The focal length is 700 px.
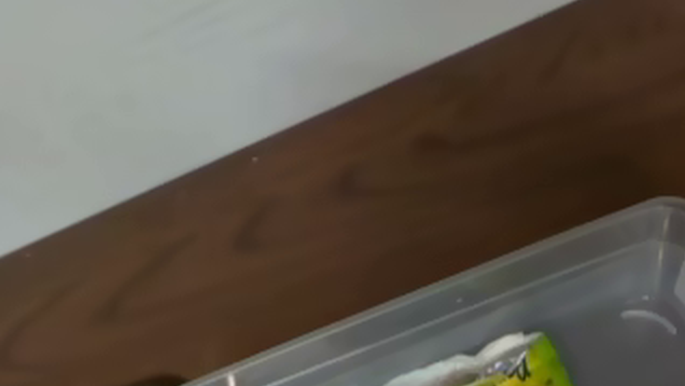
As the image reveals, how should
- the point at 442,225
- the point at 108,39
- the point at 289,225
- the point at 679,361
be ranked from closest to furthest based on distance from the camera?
the point at 679,361 < the point at 108,39 < the point at 442,225 < the point at 289,225

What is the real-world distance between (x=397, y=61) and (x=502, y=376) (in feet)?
0.939

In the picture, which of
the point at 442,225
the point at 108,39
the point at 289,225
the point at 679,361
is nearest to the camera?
the point at 679,361

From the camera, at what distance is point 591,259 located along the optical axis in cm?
42.8

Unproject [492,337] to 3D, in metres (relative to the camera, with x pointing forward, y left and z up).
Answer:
(0.469, -0.096, -0.094)

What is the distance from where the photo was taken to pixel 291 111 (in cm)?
61.9

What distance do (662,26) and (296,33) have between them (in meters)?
0.288

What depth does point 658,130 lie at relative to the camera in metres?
0.534

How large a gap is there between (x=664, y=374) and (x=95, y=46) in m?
0.438

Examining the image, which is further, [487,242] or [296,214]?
[296,214]

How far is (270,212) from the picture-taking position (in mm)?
592

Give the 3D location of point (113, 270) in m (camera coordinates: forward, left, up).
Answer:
(0.606, 0.206, -0.069)

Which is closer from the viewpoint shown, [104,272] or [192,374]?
[192,374]

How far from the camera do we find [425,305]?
16.95 inches

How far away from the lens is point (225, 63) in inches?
21.85

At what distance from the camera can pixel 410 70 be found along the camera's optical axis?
2.039ft

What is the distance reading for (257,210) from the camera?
23.50 inches

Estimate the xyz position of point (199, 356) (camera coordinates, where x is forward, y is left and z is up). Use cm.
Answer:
(53.7, 11.3, -12.8)

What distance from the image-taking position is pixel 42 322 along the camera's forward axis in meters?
0.597

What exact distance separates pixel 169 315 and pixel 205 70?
203 mm

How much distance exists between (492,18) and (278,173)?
222 millimetres

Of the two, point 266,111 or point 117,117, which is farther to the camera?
point 266,111

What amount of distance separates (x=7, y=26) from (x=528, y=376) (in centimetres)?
41.8
